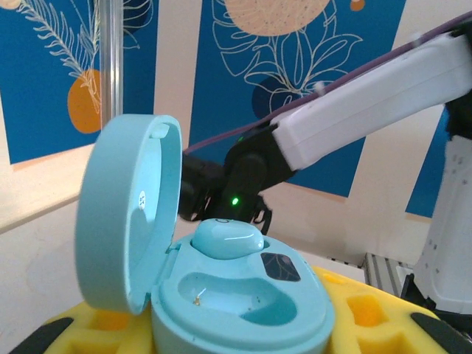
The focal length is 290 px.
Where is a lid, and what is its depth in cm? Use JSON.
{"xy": [128, 198], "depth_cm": 4.7}
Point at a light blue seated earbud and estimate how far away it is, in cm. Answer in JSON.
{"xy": [222, 239], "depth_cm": 8.2}
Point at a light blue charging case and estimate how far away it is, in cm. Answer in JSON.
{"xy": [258, 302], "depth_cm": 6.7}
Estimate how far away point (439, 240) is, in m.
0.323
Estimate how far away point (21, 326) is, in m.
0.393
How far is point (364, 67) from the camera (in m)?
0.280
